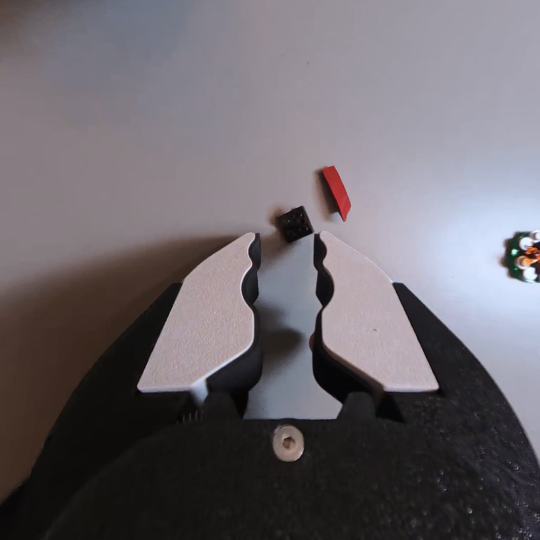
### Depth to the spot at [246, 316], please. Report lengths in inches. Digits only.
3.3

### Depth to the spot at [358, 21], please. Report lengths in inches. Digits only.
5.7

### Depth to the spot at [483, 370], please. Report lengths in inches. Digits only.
2.5

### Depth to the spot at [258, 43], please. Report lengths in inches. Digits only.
5.7

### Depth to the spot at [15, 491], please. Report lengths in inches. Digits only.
6.1

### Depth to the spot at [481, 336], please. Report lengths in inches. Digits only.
6.2

